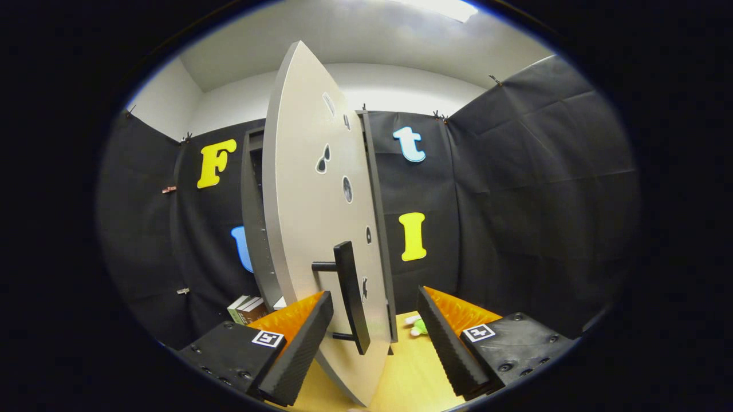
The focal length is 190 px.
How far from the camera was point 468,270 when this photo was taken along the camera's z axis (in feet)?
3.436

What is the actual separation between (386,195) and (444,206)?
375 mm

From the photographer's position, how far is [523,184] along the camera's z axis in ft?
2.200

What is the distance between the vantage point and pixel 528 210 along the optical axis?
2.165 ft

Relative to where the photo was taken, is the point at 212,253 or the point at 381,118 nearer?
the point at 212,253

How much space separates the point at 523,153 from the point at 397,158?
2.361 ft

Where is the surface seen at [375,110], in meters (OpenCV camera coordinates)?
(0.033, -0.773, 1.058)

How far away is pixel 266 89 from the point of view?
34.28 inches

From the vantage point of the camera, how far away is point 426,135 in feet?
3.655

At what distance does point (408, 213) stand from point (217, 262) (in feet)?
3.691

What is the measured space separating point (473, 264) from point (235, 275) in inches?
54.55

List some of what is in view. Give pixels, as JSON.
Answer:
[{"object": "dark bar handle", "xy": [350, 294]}, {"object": "cabinet door", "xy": [303, 200]}]

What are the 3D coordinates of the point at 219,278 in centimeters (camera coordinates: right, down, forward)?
(-81.9, 40.7, 70.6)

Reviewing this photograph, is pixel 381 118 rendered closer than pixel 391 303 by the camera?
No

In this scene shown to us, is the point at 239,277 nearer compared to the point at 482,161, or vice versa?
the point at 239,277

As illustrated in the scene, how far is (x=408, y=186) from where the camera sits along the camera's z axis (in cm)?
106.7

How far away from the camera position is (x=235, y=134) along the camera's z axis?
2.535ft

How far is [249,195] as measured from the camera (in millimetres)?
454
